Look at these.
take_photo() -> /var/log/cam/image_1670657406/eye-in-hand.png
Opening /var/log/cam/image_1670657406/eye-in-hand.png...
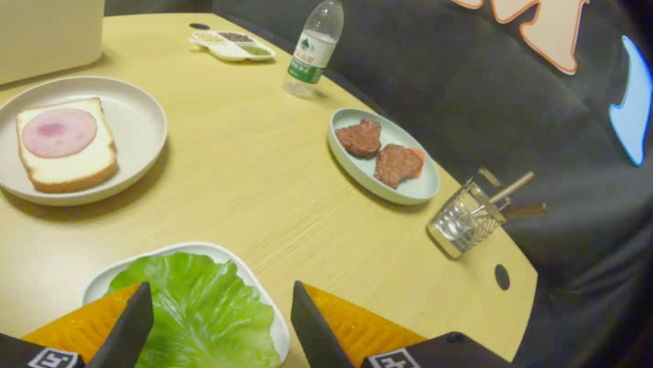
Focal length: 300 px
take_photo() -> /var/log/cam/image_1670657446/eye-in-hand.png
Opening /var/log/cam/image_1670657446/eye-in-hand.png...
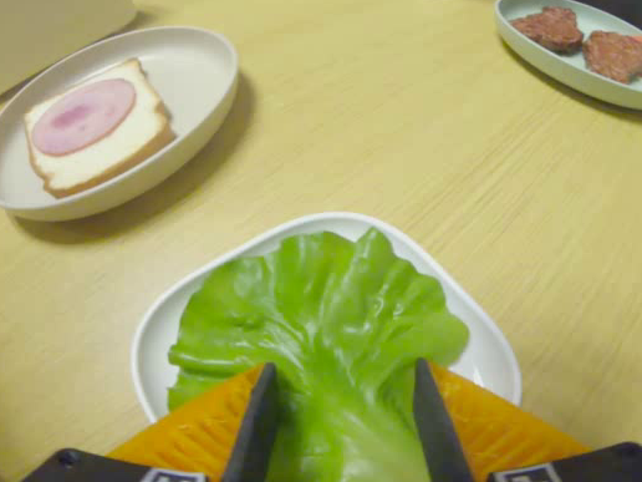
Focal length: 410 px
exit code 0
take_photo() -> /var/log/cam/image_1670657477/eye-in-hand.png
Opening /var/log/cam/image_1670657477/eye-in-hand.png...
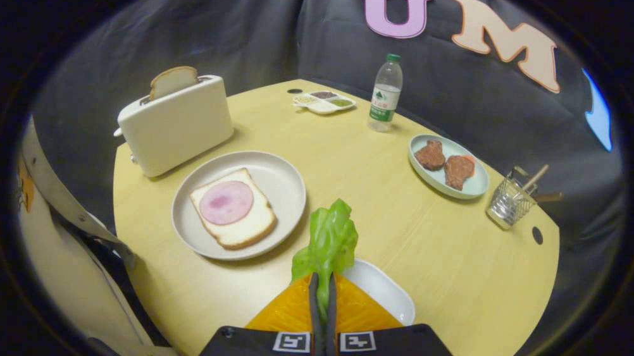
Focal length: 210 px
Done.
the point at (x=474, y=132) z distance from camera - 50 centimeters
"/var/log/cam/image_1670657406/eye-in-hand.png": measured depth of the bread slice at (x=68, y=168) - 19 centimeters
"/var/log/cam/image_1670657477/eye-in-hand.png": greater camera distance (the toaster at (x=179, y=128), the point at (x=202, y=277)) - the toaster at (x=179, y=128)
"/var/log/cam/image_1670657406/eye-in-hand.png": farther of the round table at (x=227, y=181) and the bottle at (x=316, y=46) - the bottle
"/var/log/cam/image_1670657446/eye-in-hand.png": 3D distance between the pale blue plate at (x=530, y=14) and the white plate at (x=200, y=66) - 34 centimeters
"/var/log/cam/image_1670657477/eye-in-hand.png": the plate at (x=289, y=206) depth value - 29 centimeters
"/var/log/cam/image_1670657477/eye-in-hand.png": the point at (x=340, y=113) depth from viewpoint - 55 centimeters
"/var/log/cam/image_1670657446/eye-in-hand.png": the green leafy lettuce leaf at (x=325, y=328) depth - 15 centimeters
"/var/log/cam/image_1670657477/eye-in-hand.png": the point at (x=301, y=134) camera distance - 46 centimeters
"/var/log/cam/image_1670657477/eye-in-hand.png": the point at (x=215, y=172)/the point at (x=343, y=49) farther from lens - the point at (x=343, y=49)
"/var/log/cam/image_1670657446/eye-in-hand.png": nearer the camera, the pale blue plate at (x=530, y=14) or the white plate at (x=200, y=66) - the white plate
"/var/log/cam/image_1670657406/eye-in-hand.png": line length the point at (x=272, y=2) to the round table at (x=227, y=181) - 73 centimeters
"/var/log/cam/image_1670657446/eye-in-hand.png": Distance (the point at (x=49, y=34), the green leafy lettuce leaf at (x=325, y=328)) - 41 centimeters
